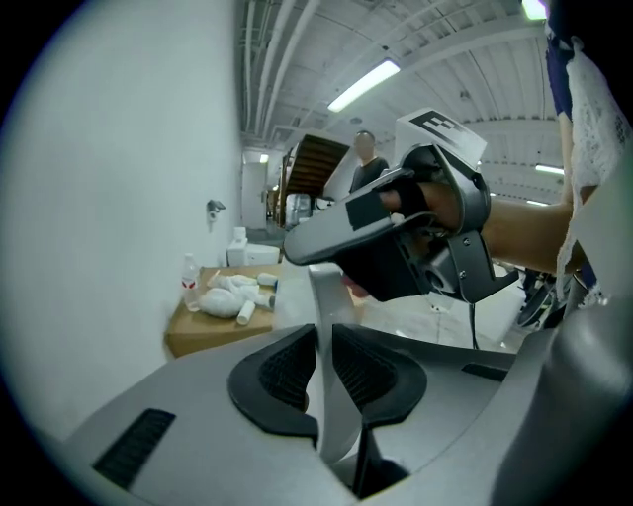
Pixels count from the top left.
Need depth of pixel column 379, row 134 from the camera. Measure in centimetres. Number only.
276.2
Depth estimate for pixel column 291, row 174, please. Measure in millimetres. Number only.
4049
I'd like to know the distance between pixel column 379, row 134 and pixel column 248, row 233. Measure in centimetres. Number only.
400.0
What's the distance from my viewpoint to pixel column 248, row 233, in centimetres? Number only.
368.4
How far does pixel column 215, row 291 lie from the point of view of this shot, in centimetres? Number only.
47.6
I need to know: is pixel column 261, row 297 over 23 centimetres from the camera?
Yep
